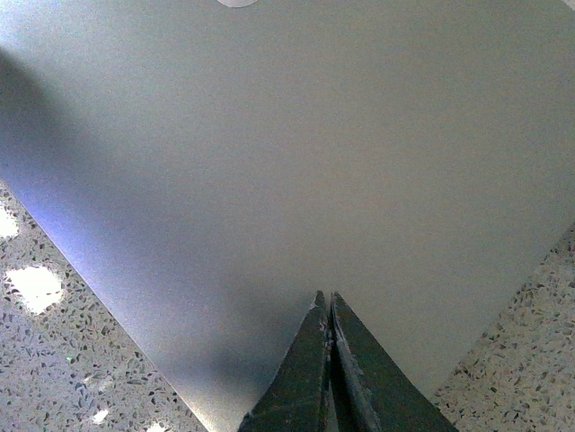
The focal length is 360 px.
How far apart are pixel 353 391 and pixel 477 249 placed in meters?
0.086

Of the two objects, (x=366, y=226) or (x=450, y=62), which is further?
(x=450, y=62)

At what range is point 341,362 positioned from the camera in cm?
7.9

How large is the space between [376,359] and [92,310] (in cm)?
11.8

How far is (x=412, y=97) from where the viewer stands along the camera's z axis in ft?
0.450

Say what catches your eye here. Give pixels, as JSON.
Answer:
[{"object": "lid", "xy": [238, 2]}]

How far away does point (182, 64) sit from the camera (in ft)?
0.461

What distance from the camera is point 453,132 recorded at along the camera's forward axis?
0.133 m

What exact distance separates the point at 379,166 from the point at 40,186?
0.431 ft

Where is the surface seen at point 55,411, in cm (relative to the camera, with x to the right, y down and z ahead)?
(-9.1, 7.5, 13.8)

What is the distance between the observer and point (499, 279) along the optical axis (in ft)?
0.447

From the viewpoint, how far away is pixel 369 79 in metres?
0.139

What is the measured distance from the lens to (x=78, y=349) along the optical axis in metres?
0.141

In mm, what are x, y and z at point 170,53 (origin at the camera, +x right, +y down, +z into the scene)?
(-47, -67, 142)

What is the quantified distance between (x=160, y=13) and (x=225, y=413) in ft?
0.514

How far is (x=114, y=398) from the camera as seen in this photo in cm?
13.7
